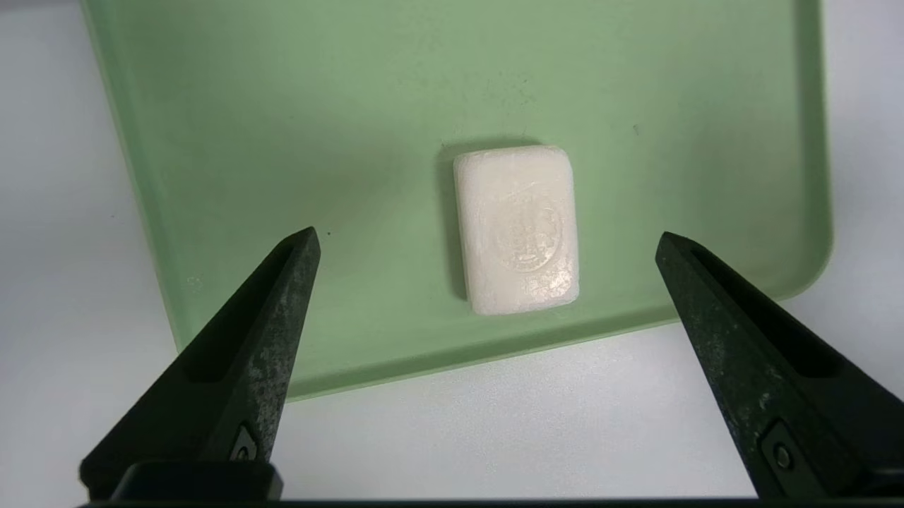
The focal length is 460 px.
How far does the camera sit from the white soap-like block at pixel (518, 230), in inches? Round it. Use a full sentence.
The estimated depth of the white soap-like block at pixel (518, 230) from the camera is 9 in.
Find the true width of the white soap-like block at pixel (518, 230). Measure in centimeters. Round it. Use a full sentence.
The estimated width of the white soap-like block at pixel (518, 230) is 6 cm.
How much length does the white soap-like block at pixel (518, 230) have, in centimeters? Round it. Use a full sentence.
The longest measurement of the white soap-like block at pixel (518, 230) is around 9 cm.
